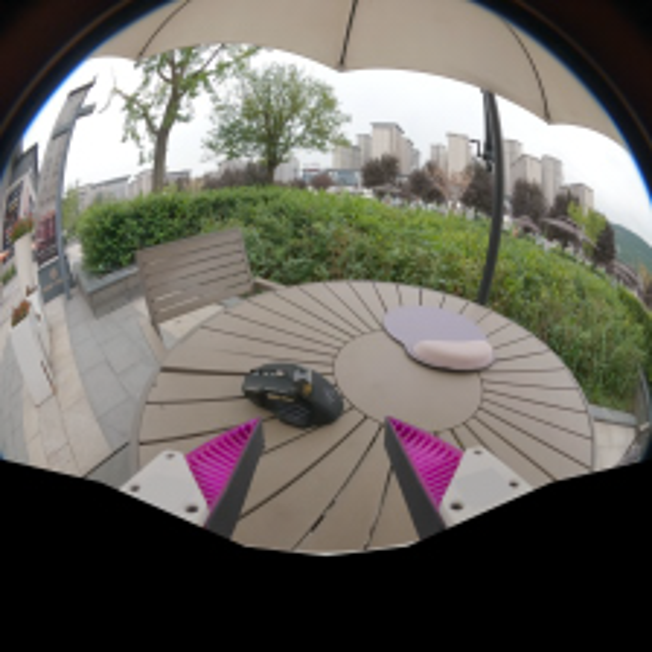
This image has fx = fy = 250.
how far away is the surface at column 490, row 277 from the camera in this shot
Measure in metres.
=> 0.896 meters
How far are the surface at column 161, row 219 and the surface at column 388, row 289 from each other? Measure in metres.
=> 3.217 meters
How far does the camera sit from the surface at column 135, row 382? Measure in metres.
=> 1.268 meters
Which is nearer in depth, the surface at column 388, row 289 or the surface at column 295, row 344?
=> the surface at column 295, row 344
Compute the norm of the vector from the surface at column 289, row 321 to the surface at column 295, row 344. Measure in metres.
=> 0.084 meters
Which object lies further away from the lens, the surface at column 289, row 321 or the surface at column 248, row 277?
=> the surface at column 248, row 277
